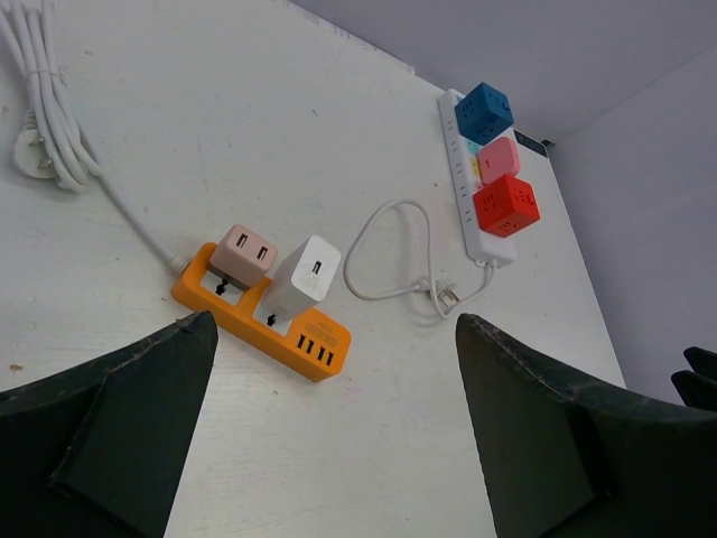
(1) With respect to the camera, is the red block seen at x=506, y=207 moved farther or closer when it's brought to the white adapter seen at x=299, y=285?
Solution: closer
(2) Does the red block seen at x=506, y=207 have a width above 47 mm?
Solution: yes
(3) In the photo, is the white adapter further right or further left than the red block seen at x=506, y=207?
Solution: left
